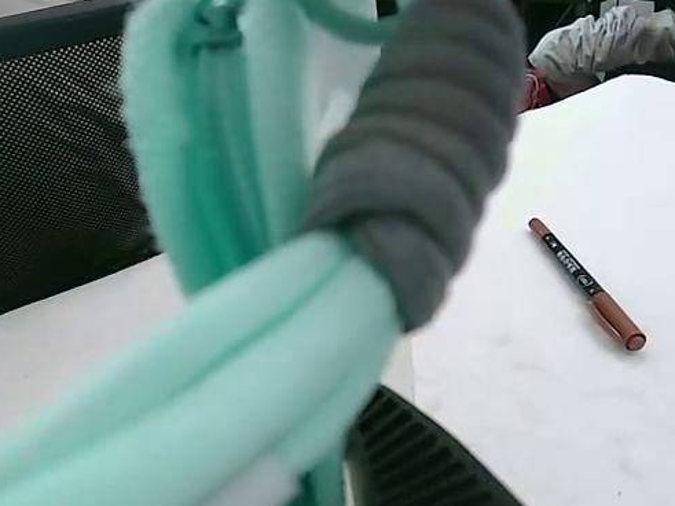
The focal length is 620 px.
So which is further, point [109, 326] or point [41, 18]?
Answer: Point [41, 18].
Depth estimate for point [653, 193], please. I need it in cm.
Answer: Approximately 37.8 cm.
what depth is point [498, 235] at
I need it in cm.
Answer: Approximately 37.6 cm.
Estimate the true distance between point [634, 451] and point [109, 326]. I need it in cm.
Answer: Approximately 29.8 cm.
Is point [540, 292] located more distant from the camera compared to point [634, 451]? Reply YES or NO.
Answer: YES.
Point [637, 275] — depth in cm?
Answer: Approximately 31.9 cm.
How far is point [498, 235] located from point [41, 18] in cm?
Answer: Approximately 37.0 cm.
